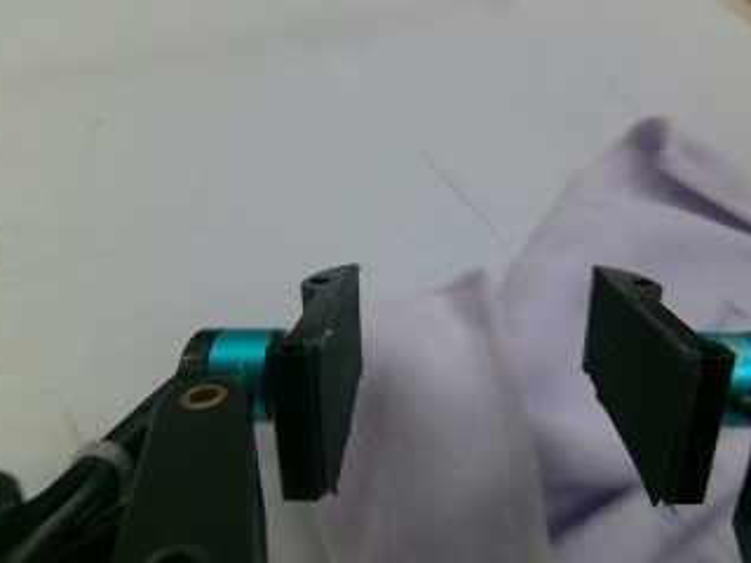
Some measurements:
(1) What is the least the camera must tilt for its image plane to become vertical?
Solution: About 54 degrees.
